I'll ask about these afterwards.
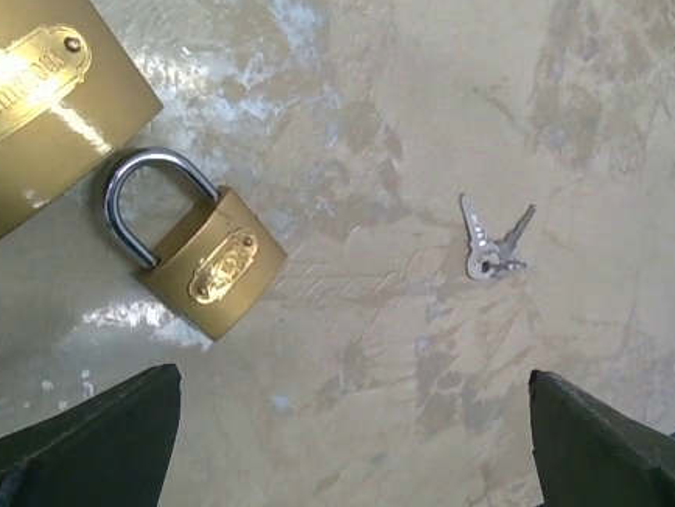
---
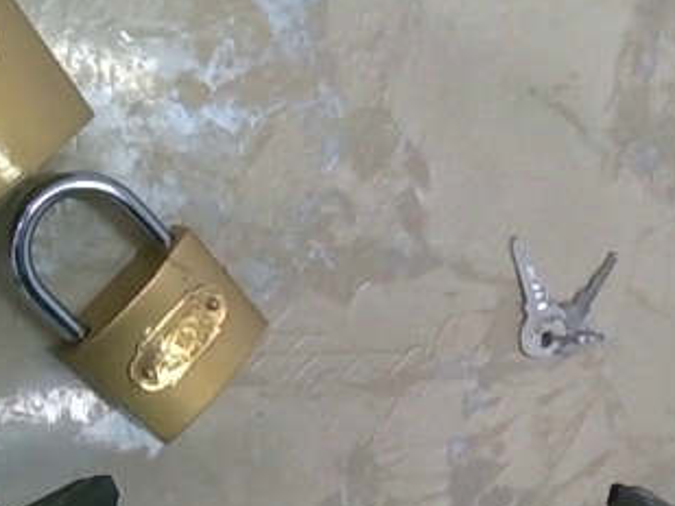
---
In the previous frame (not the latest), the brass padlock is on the left.
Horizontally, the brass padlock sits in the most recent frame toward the left.
